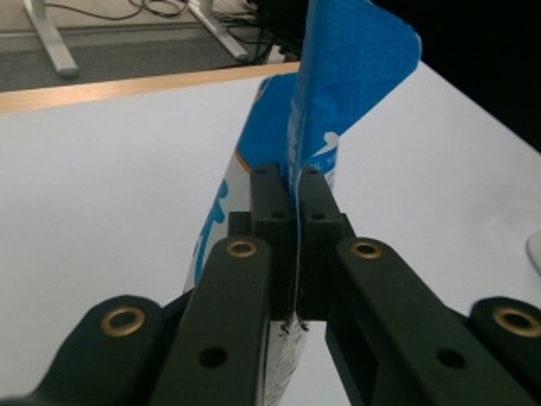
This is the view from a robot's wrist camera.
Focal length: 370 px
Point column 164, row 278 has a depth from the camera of 23.1 centimetres.
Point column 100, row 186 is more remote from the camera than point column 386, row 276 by 18.8 centimetres.
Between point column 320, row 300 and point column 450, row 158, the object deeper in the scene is point column 450, row 158.
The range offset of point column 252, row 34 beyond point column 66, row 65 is 68.5 centimetres.
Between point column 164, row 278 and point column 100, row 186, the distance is 8.5 centimetres.
